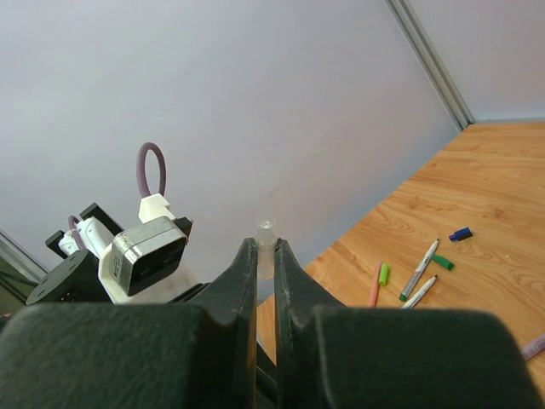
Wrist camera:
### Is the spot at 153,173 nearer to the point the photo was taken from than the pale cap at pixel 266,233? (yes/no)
No.

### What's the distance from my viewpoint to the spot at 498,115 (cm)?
About 76.4 cm.

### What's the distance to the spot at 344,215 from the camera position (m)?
About 0.858 m.

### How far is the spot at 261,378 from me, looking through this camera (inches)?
About 8.6 in.

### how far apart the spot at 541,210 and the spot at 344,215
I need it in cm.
About 42.9 cm.

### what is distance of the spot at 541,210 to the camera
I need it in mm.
About 483 mm.

